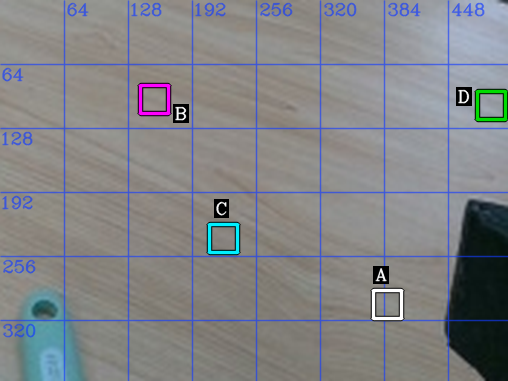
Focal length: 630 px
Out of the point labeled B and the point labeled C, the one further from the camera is the point labeled B.
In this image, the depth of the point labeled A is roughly 10 inches.
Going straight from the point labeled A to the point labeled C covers 3 inches.
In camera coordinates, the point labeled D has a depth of 14 inches.
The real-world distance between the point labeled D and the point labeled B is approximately 7 inches.
